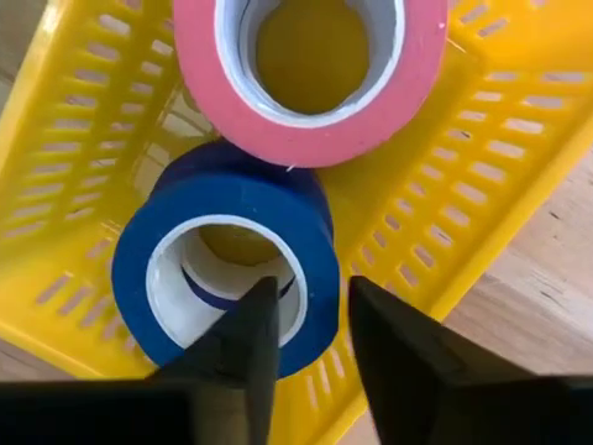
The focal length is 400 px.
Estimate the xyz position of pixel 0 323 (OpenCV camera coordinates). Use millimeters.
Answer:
(-79, 27, 102)

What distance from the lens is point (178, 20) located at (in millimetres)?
87

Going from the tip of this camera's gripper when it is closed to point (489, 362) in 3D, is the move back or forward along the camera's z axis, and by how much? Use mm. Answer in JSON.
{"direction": "back", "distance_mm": 46}

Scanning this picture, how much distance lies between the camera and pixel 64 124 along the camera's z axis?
103 mm

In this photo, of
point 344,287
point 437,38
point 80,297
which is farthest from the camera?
point 344,287

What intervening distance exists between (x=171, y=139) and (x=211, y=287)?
0.055m

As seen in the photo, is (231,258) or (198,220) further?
(231,258)

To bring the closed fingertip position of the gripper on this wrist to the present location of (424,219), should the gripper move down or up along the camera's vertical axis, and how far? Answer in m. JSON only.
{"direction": "up", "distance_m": 0.020}

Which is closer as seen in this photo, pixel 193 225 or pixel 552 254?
pixel 193 225

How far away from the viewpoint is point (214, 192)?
9.7 cm

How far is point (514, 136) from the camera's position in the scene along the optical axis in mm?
105

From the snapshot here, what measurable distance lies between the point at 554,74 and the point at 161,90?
0.378 feet

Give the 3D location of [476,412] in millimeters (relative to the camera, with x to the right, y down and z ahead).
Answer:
(22, 23, 50)

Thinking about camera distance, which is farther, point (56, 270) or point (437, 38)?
point (56, 270)

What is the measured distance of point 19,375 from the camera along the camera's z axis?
173 millimetres

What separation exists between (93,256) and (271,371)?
0.276 ft

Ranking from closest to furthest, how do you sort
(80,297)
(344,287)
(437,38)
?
(437,38), (80,297), (344,287)

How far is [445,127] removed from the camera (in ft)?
0.455

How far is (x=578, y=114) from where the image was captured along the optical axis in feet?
0.296

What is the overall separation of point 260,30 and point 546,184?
3.76 inches

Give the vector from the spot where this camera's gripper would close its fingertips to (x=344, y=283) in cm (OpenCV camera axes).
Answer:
(1.1, 0.3, 3.4)

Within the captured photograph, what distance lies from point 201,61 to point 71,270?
0.082 meters

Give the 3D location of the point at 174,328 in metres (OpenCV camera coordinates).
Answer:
(-0.033, 0.029, 0.108)

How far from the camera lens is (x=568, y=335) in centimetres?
16.7

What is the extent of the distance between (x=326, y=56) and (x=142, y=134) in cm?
6.9

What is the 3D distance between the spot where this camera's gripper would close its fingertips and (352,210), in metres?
0.050

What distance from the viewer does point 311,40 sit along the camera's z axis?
0.437ft
